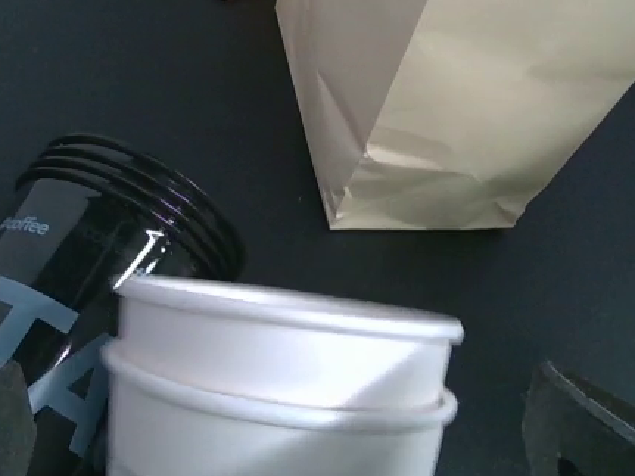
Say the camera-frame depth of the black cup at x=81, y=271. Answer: about 167 millimetres
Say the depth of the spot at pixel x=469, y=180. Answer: about 286 millimetres
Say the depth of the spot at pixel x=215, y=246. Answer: about 190 millimetres
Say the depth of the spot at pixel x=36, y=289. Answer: about 163 millimetres
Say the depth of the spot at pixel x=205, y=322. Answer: about 121 millimetres
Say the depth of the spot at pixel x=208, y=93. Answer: about 348 millimetres
